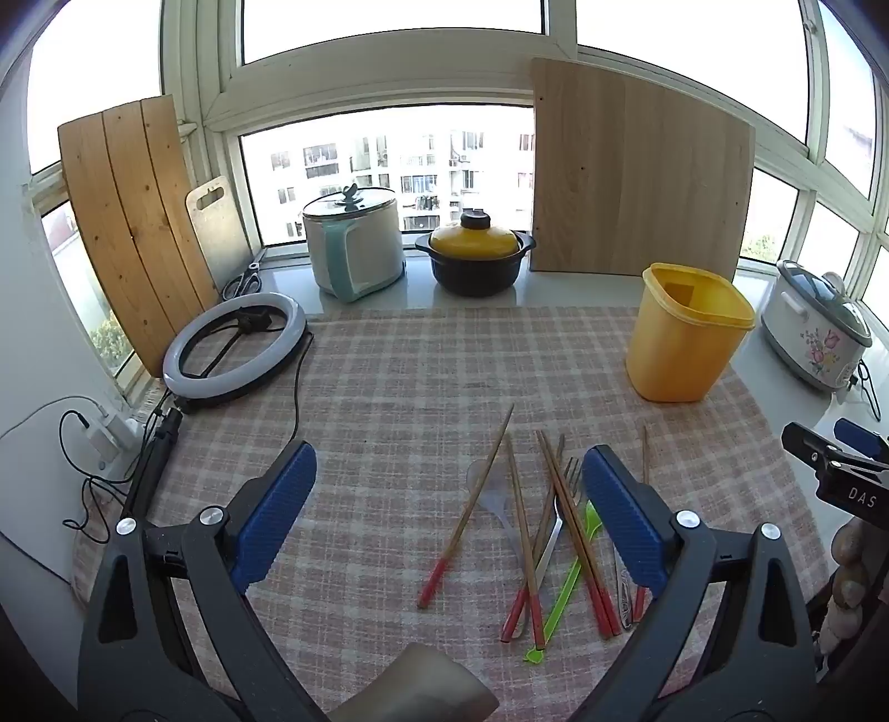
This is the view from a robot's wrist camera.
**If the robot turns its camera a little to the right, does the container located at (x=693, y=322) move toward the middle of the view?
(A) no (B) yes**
B

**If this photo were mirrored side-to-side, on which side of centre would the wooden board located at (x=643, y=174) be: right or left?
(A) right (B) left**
B

